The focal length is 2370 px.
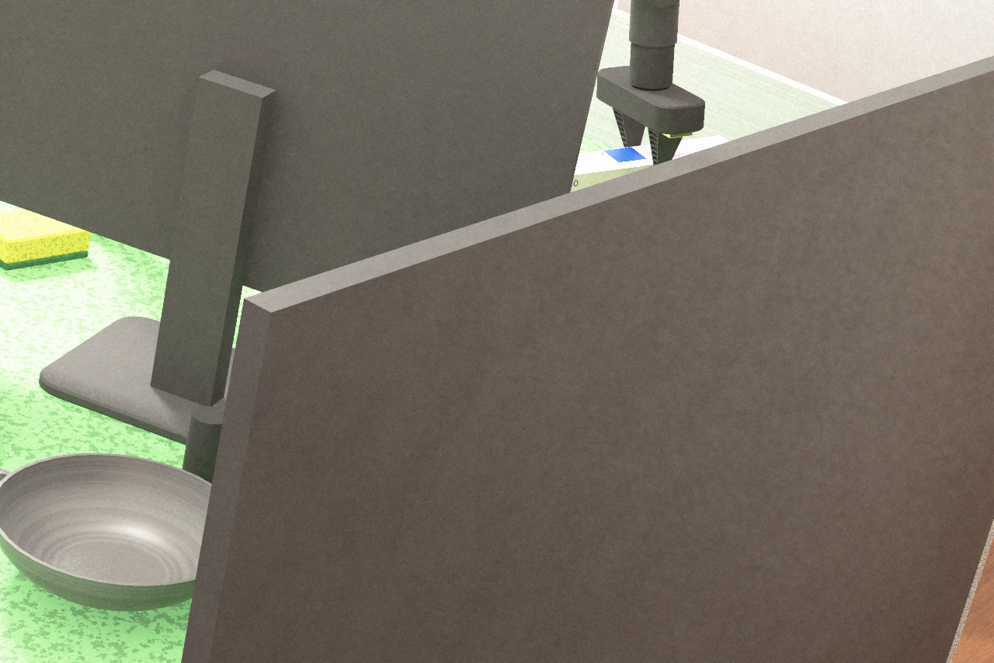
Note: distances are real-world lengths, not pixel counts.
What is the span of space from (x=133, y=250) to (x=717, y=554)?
0.630 m

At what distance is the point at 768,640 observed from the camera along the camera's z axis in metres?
2.125

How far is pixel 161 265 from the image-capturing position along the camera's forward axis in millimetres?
2175

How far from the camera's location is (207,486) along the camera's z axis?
1727 millimetres

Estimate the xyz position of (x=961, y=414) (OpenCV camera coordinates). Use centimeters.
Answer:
(45.4, 8.2, 231.1)

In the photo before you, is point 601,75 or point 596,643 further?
point 601,75

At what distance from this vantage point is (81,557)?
66.39 inches

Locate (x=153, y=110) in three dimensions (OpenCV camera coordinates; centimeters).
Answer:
(-27.3, -17.5, 187.7)

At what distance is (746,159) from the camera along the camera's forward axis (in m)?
1.685

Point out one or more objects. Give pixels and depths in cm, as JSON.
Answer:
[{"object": "bowl", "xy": [106, 529], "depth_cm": 172.4}, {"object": "sponge", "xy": [38, 240], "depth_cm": 210.7}]

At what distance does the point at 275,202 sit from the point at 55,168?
0.197 metres

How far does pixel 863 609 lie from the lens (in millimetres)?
2309

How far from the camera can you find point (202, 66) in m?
1.849

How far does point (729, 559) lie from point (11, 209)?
0.760 meters

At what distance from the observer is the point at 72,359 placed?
1.948 m

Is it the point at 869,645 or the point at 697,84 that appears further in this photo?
the point at 697,84

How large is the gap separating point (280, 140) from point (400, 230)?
0.118 metres

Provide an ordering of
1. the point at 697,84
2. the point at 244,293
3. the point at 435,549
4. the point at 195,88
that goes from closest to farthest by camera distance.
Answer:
the point at 435,549
the point at 195,88
the point at 244,293
the point at 697,84
